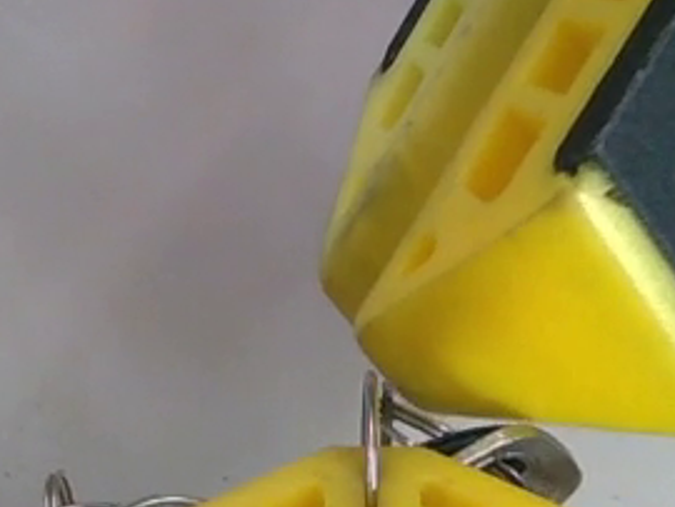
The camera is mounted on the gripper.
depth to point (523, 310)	9.5 centimeters
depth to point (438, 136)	12.4 centimeters
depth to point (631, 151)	8.4 centimeters
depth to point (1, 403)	33.1 centimeters
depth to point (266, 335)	34.7 centimeters
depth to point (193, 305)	35.7 centimeters
